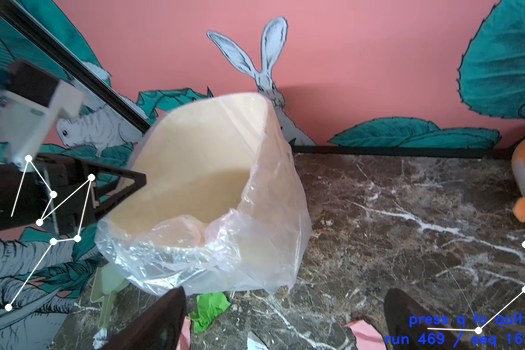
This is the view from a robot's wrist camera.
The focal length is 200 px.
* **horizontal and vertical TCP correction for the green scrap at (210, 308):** 14 cm left / 30 cm down.
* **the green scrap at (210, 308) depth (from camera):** 41 cm.
